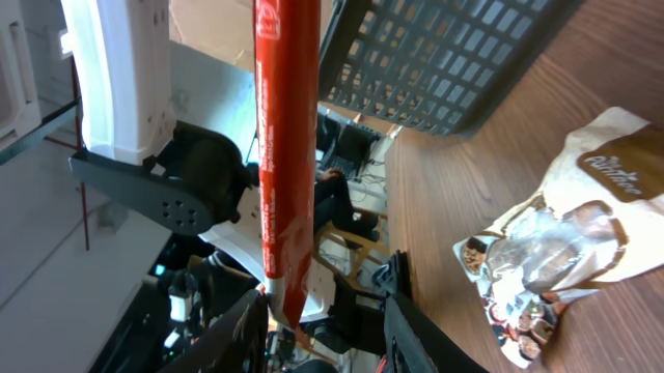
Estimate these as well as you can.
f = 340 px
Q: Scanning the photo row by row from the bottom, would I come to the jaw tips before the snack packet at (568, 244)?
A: Yes
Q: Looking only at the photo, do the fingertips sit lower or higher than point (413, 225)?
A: Lower
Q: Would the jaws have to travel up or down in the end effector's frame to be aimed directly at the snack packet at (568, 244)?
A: Down
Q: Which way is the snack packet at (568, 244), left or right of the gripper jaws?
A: Right
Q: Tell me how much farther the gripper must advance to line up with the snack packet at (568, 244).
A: 6.5 in
